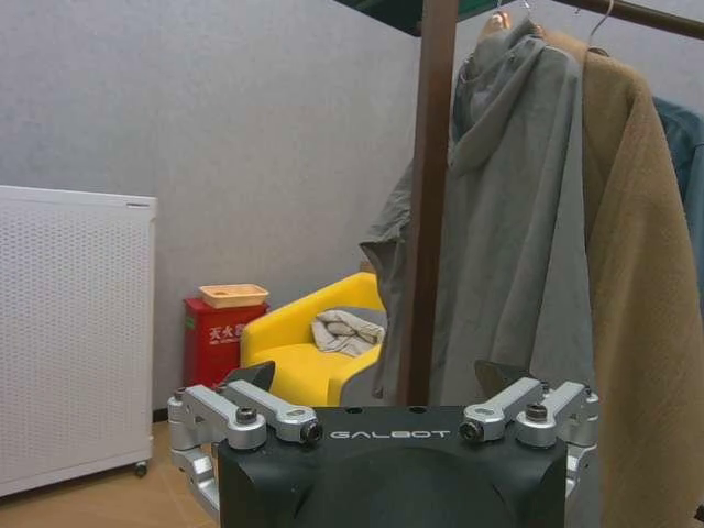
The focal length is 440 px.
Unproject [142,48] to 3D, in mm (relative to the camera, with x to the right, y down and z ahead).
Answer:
(-798, -831, 1628)

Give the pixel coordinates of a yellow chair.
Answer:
(316, 354)

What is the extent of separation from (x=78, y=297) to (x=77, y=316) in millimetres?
61

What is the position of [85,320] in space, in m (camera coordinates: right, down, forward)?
(-0.875, 0.166, 1.407)

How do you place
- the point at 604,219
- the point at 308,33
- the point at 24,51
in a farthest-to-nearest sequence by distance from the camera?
the point at 308,33
the point at 24,51
the point at 604,219

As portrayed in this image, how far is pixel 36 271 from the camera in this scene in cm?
131.0

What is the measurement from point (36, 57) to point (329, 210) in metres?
1.29

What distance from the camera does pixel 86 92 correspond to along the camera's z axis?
1.55 meters

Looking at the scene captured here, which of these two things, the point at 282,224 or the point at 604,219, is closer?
the point at 604,219

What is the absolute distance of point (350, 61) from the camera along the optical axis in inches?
85.21

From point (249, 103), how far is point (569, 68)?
1.77 m

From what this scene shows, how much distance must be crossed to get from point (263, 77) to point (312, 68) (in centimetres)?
26.6

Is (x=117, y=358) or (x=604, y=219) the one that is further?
(x=117, y=358)

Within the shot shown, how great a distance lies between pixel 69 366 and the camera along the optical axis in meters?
1.40

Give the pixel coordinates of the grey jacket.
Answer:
(506,241)

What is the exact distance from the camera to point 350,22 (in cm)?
213.5

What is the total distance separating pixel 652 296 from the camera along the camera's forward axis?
14.68 inches

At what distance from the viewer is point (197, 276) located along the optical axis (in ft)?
6.18

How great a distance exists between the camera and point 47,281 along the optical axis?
1.33m
